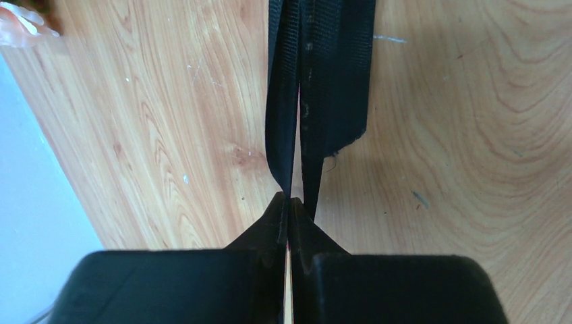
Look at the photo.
The point at (x=115, y=174) vs the point at (x=371, y=106): how much deeper into the scene is the first? A rough figure will do. 20 cm
The point at (x=481, y=149) vs the point at (x=326, y=284): how much deeper into the scene is the first? A rough figure will do. 6 cm
The point at (x=249, y=185) vs the point at (x=198, y=36): how much deeper into the scene is the first? A rough figure will do. 3 cm
How far back from the lens is the point at (x=452, y=158)? A rough figure will do. 10 cm
Not the pixel distance, the real one: how far is the point at (x=198, y=36) from the point at (x=481, y=149)? A rough figure will do. 14 cm
